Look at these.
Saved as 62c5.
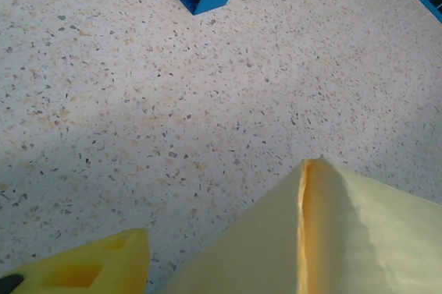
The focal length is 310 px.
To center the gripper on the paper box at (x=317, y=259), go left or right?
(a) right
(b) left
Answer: a
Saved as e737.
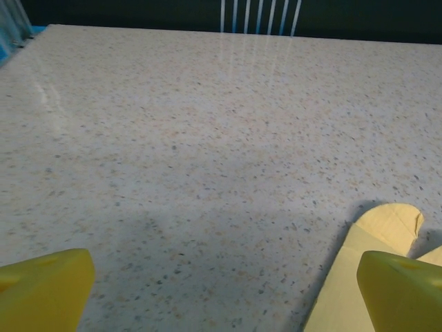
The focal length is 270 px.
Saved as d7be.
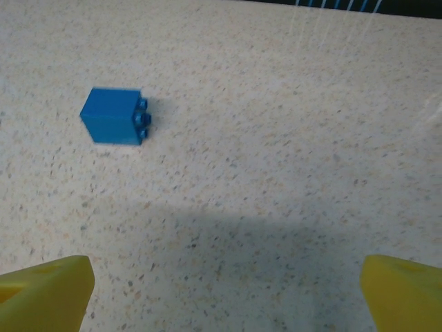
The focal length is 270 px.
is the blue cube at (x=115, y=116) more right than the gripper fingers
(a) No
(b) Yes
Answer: a
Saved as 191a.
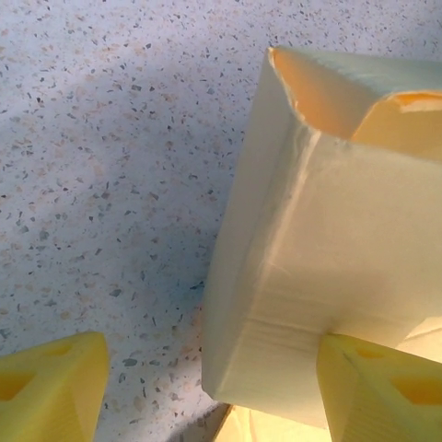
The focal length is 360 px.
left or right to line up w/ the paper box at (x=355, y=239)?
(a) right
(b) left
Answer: a
